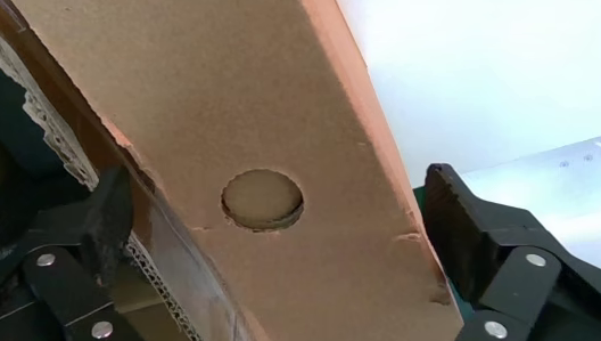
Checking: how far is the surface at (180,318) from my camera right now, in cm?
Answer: 20.6
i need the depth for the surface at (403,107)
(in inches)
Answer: 16.0
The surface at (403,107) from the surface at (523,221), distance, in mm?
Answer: 281
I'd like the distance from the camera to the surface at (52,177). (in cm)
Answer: 46.3
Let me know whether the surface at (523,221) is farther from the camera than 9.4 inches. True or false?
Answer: false
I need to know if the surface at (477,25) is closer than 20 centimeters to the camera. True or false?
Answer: false
